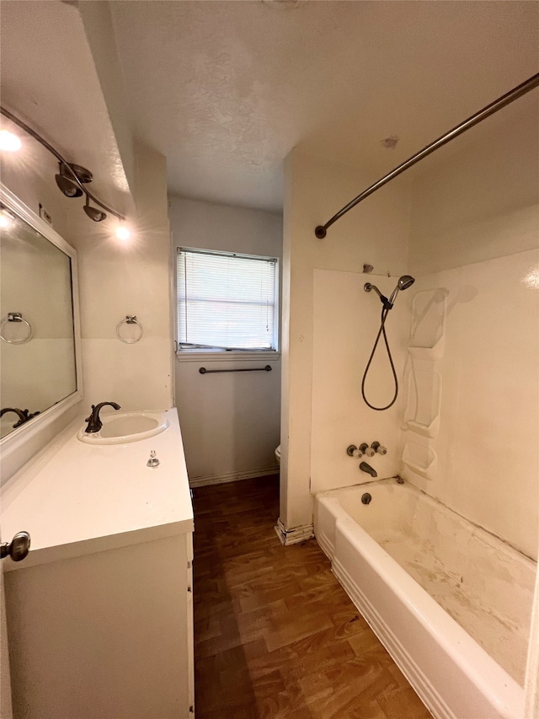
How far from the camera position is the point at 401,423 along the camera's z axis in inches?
79.0

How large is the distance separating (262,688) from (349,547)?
0.64m

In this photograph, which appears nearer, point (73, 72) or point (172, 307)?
point (73, 72)

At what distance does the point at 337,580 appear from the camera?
1500mm

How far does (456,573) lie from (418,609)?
641 millimetres

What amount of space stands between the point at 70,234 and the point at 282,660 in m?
2.30

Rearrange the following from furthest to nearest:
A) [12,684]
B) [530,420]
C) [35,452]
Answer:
[530,420] → [35,452] → [12,684]

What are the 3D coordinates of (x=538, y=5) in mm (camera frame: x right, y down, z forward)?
(886, -1164, 887)

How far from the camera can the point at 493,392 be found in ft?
4.70

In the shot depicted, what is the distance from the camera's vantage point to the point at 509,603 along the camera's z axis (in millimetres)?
1236

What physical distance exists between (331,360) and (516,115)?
1.50m

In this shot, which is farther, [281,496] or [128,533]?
[281,496]

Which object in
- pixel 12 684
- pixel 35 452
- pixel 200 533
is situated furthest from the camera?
pixel 200 533

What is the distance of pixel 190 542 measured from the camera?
770 mm

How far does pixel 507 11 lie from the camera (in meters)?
0.90

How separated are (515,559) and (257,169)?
2.63 metres

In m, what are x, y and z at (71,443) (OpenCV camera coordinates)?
(-0.87, 0.37, 1.18)

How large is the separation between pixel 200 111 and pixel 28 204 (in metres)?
0.91

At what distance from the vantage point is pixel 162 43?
1.02m

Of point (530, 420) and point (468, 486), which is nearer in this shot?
point (530, 420)

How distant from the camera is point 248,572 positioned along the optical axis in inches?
60.7

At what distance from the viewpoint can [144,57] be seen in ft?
3.53

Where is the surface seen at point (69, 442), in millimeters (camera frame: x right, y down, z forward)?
(-888, 366, 1196)
